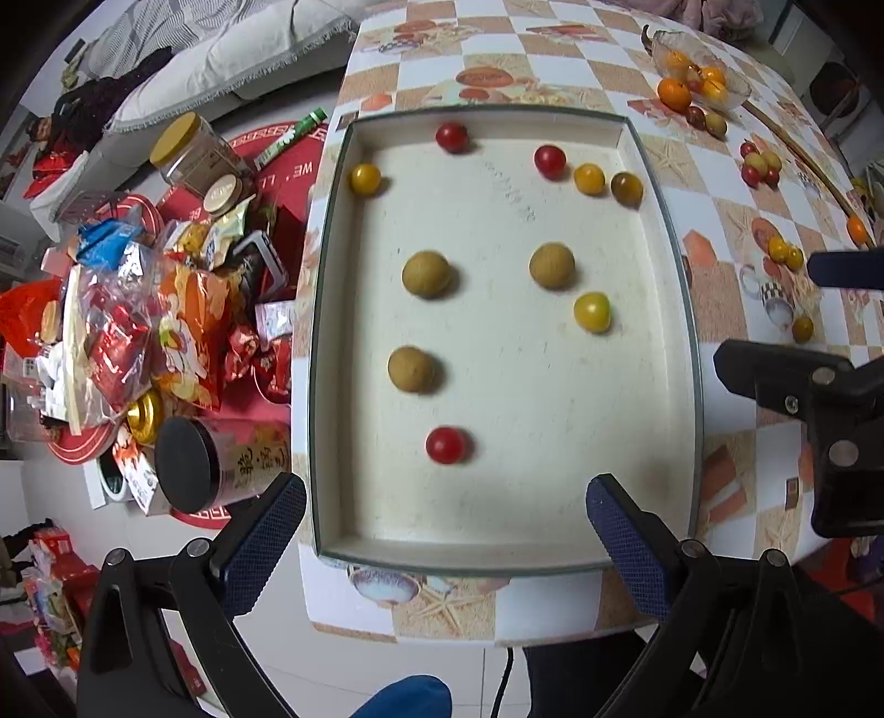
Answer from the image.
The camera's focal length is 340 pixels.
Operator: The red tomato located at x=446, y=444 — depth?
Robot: 0.170 m.
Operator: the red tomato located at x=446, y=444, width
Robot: 0.021 m.
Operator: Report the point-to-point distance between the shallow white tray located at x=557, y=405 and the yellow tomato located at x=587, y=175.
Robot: 0.151 m.
